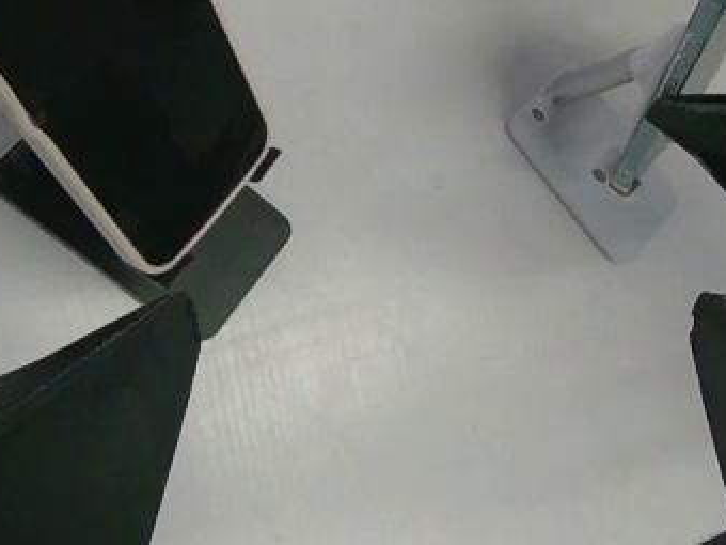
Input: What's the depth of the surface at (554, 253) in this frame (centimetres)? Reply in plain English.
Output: It's 45.9 cm away.
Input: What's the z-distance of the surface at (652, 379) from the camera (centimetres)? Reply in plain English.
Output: It's 47.3 cm away.
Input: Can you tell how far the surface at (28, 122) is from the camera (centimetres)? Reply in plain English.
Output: Roughly 23.5 cm from the viewpoint.
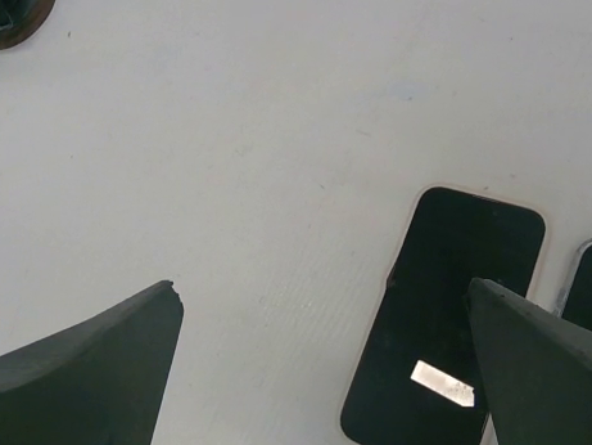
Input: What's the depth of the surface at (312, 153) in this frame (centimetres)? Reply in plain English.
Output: It's 32.8 cm away.
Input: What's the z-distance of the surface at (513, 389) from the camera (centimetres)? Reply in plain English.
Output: It's 11.1 cm away.
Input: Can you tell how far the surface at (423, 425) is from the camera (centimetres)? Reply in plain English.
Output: Roughly 24.3 cm from the viewpoint.
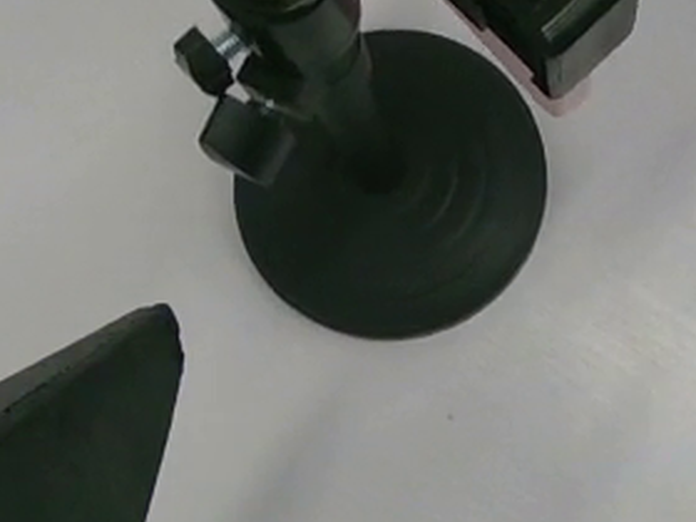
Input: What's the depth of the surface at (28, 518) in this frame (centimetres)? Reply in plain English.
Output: It's 10.7 cm away.
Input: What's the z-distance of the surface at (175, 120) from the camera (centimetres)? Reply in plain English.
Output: It's 37.5 cm away.
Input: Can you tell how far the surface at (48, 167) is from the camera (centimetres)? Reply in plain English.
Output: Roughly 38.2 cm from the viewpoint.
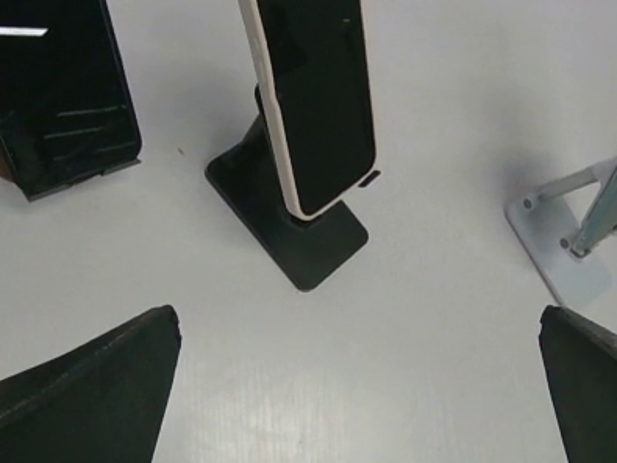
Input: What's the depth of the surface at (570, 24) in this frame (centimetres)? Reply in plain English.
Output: It's 62.4 cm away.
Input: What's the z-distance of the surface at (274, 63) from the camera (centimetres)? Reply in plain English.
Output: It's 30.6 cm away.
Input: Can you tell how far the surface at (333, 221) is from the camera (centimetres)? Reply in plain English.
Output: Roughly 45.1 cm from the viewpoint.
